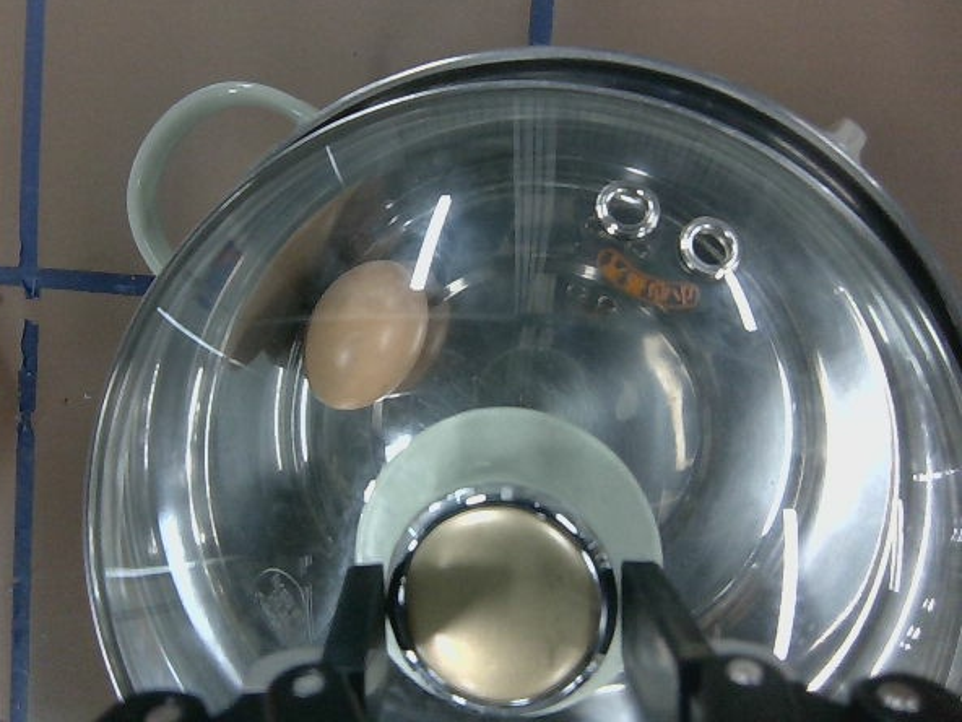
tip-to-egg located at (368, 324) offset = 40 millimetres left, 51 millimetres up, 114 millimetres forward
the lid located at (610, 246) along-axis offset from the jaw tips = 110 millimetres
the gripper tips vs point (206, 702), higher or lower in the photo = higher
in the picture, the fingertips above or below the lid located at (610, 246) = below
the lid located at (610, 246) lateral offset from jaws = 45 millimetres right
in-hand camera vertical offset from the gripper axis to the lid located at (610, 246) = 79 millimetres up
